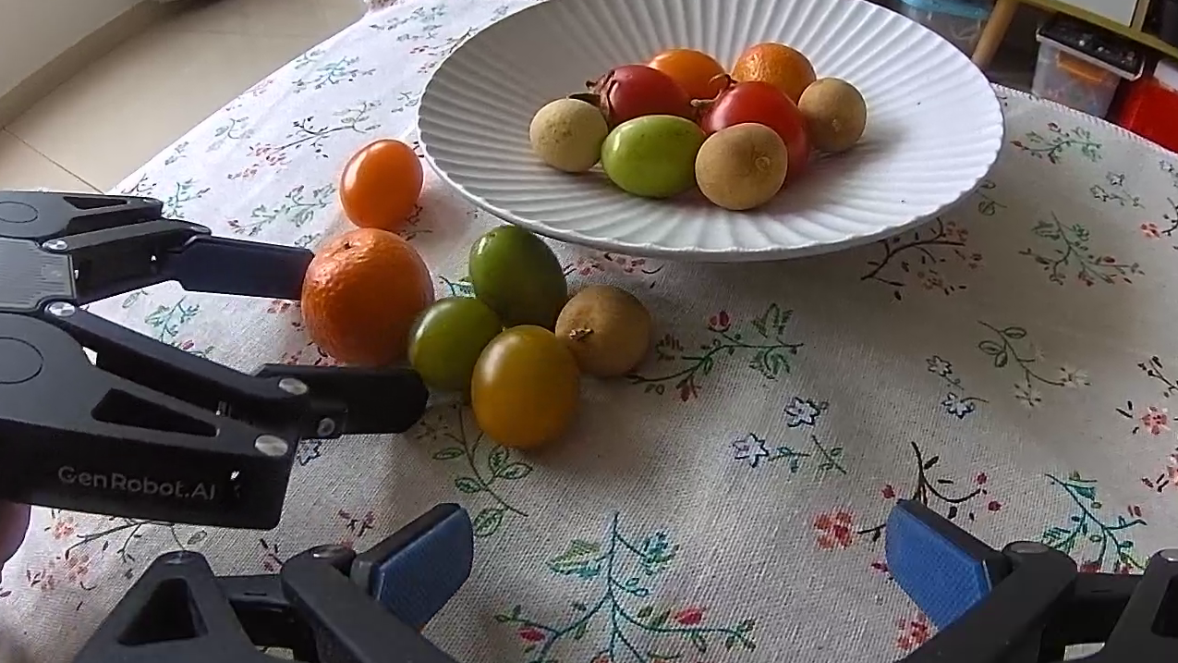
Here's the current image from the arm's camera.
**select one, left or right: which side of the white ribbed plate at (933, 137) is the orange tomato at (384, 174) on in the picture?
[A] left
[B] right**
A

**The white ribbed plate at (933, 137) stays put; if you carried the green fruit at (646, 153) there, would you move it right or left across the image?
[A] right
[B] left**
A

**Looking at this image, is the green fruit at (646, 153) too wide for a gripper whose fingers open to 4.7 cm?
[A] No
[B] Yes**
A

